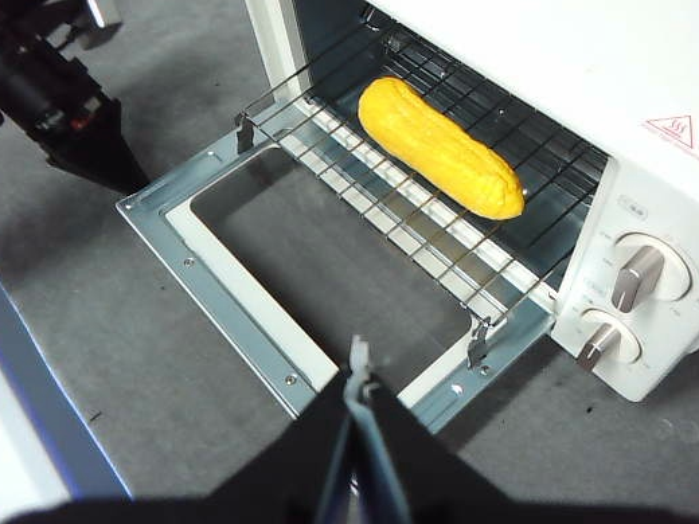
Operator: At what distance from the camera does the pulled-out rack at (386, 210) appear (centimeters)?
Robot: 45.3 centimeters
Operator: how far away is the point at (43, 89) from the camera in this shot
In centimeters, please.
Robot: 39.8 centimeters
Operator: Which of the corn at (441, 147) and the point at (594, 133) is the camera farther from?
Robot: The corn at (441, 147)
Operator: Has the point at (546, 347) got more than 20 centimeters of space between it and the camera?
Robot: Yes
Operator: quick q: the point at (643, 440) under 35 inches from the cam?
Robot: Yes
